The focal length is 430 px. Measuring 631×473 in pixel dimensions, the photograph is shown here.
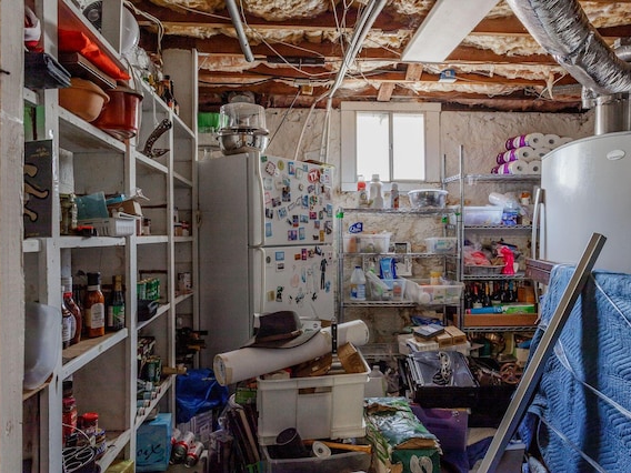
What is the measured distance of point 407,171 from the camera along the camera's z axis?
4073 mm

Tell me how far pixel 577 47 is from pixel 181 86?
231 cm

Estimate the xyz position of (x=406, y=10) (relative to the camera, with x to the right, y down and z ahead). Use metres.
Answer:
(0.52, -1.29, 2.46)

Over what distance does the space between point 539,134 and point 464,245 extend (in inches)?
44.9

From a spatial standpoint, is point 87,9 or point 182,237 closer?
point 87,9

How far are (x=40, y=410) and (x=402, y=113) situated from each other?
3.67 metres

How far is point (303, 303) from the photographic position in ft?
9.81

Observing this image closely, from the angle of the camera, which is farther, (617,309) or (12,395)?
(617,309)

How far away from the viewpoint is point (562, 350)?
2.08 meters

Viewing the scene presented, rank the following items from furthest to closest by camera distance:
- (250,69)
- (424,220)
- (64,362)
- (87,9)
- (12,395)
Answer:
1. (424,220)
2. (250,69)
3. (87,9)
4. (64,362)
5. (12,395)

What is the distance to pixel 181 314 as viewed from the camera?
2.95 m

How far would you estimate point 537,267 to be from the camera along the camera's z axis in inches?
102

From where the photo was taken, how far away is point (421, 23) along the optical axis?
232 cm

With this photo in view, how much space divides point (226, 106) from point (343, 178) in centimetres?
128

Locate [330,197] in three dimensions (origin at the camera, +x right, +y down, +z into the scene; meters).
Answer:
(0.11, -0.29, 3.21)

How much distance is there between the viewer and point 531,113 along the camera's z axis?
4.07 m

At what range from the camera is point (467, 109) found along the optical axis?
4.06 meters

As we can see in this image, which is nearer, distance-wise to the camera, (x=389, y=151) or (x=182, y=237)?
(x=182, y=237)

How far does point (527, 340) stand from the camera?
3734 millimetres

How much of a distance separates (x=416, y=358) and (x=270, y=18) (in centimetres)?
238

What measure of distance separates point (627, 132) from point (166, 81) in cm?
240

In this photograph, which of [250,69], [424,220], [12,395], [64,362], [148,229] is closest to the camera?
[12,395]

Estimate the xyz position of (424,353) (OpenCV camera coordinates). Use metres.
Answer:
(0.78, 0.83, 3.04)
